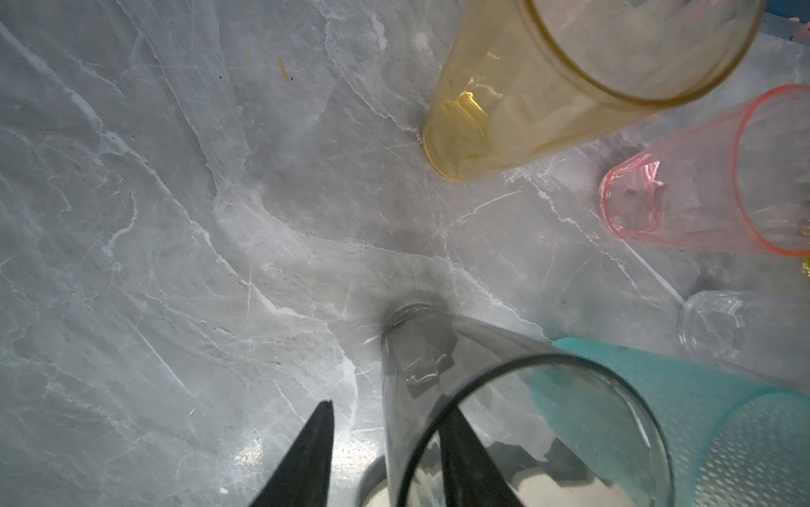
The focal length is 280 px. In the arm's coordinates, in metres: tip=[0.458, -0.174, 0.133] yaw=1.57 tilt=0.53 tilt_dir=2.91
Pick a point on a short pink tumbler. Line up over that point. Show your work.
Short pink tumbler: at (715, 191)
Going straight down, the gripper lands at: (386, 420)
Gap right in the picture ≈ 0.180 m
Gap up in the picture ≈ 0.086 m
Picture right, in the arm's axes = (cos(yaw), sin(yaw)) = (cos(1.57), sin(1.57)) = (0.001, 1.000)
Picture up, in the arm's axes = (-sin(yaw), cos(yaw)) = (-1.000, 0.001)
Move = gap right × picture right + gap up × picture up = 0.180 × (0.001, 1.000) + 0.086 × (-1.000, 0.001) = (-0.086, 0.180) m
New position = tip + move = (0.458, -0.174) + (-0.086, 0.180) = (0.372, 0.006) m
Distance to move = √((-0.086)² + 0.180²) = 0.199 m
Already lined up (within 0.02 m)? 0.199 ≥ 0.02, so no
